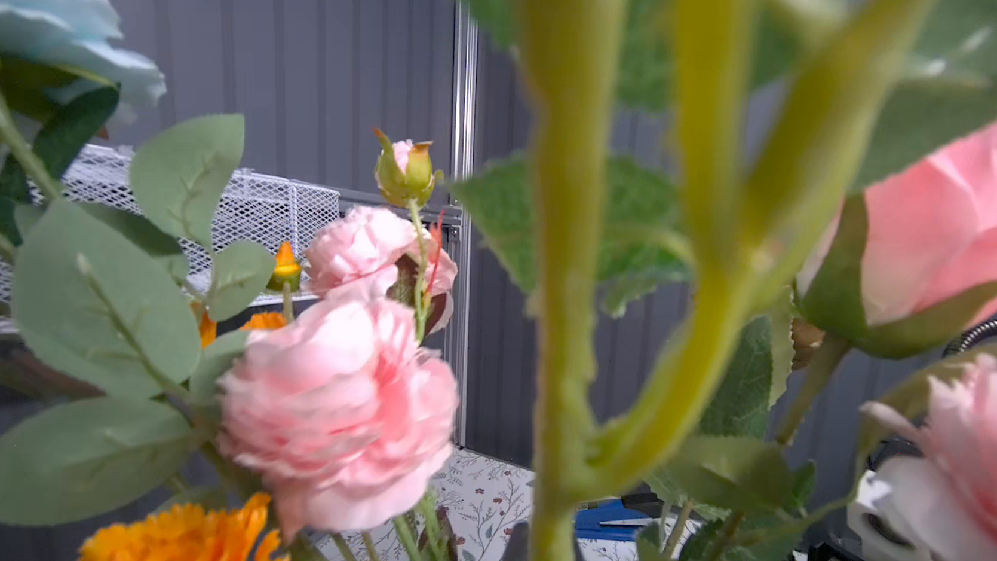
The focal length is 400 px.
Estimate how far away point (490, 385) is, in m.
0.878
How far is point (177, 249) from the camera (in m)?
0.136
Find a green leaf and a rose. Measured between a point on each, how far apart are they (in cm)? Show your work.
Green leaf: pixel (183, 165), depth ≈ 13.4 cm
Rose: pixel (339, 402), depth ≈ 11.4 cm
Gap across the image ≈ 9.3 cm
Depth gap = 13.4 - 11.4 = 2.0 cm
Total distance = √(gap across the image² + depth gap²) = √(9.3² + 2.0²) = 9.5 cm
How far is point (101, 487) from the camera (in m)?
0.103
